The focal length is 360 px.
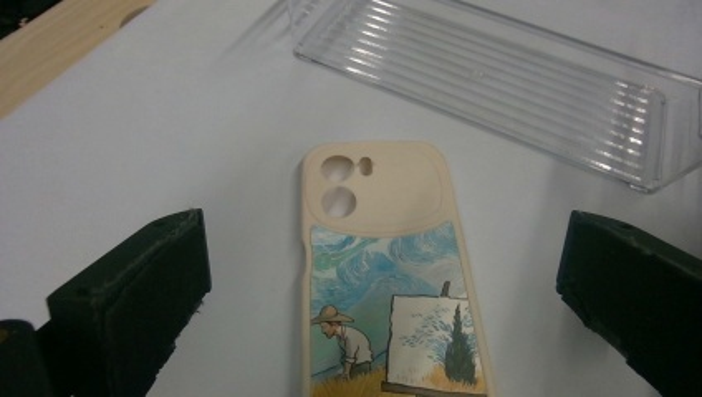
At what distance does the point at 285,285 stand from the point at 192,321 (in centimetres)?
4.5

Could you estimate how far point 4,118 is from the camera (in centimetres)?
21.8

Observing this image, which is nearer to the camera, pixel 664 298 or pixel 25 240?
pixel 664 298

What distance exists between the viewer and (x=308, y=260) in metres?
0.17

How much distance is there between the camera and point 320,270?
17.2cm

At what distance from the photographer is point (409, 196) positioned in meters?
0.20

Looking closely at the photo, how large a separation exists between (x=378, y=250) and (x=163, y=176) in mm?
129

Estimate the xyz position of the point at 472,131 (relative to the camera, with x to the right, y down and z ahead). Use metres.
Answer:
(0.078, -0.043, 0.230)

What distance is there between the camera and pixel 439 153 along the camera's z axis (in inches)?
8.28

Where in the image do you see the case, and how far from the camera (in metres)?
[384,273], 0.172 metres

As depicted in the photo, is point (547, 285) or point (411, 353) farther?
point (547, 285)

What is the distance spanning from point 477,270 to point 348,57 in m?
0.17

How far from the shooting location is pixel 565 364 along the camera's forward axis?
0.17 m

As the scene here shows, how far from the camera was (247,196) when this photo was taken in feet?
0.66

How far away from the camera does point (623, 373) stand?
0.543 ft

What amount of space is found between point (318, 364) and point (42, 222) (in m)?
0.16

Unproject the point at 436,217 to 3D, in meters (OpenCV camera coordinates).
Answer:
(0.045, 0.010, 0.189)

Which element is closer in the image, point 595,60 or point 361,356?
point 361,356
